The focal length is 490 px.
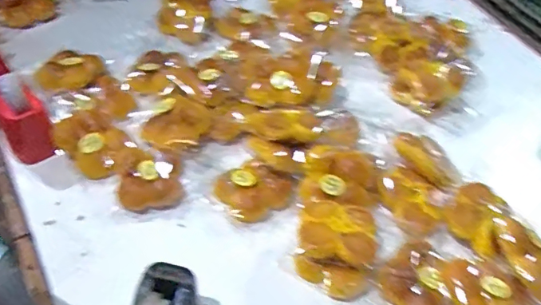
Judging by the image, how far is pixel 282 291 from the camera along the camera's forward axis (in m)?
0.719

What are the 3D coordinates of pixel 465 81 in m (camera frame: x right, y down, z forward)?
(0.399, -0.146, 1.013)

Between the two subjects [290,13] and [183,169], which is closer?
[183,169]

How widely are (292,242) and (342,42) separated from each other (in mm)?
493

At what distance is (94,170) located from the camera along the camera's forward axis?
2.686ft

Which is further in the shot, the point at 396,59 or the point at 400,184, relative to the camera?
the point at 396,59

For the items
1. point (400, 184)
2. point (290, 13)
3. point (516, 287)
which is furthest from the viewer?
point (290, 13)

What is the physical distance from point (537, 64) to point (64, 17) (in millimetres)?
1078

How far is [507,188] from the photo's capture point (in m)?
0.911

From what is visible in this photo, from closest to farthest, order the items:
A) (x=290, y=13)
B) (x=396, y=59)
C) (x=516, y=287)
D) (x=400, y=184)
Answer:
(x=516, y=287), (x=400, y=184), (x=396, y=59), (x=290, y=13)

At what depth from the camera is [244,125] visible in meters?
0.864

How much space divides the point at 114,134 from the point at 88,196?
0.109m

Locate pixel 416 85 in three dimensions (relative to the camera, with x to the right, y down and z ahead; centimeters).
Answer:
(29.7, -13.5, 100.3)

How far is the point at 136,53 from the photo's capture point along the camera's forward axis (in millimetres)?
1025

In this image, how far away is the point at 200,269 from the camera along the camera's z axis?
727mm

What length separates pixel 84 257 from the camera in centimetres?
73.2

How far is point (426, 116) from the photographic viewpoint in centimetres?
98.1

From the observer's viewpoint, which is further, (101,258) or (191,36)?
(191,36)

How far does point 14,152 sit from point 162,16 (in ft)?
1.321

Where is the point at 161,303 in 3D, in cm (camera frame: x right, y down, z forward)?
(-12.9, 17.7, 58.4)

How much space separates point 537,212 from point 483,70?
1.060 feet

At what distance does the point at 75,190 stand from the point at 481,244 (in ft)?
2.122

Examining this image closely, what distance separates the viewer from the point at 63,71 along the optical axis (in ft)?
2.963
